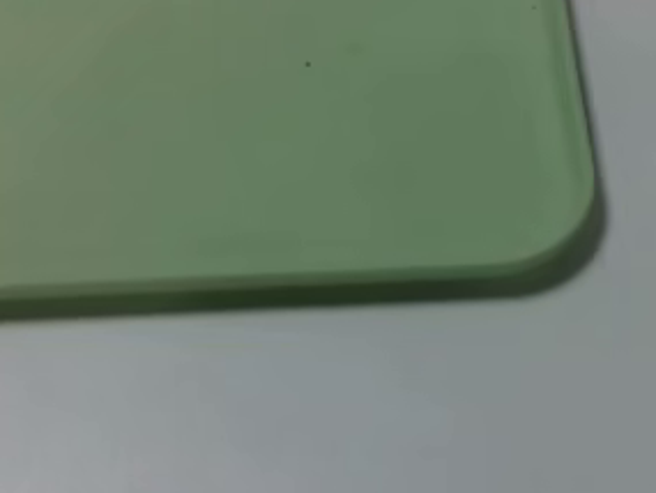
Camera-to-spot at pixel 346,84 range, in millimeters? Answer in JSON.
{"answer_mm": 427}
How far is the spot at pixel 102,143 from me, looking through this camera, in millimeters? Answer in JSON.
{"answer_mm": 419}
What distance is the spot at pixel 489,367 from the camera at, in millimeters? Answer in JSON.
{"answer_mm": 376}
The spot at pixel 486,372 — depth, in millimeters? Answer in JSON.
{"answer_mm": 376}
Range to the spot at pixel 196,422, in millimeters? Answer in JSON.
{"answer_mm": 372}
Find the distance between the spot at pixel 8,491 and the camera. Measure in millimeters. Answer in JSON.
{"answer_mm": 364}
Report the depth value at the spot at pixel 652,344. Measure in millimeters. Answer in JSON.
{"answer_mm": 378}
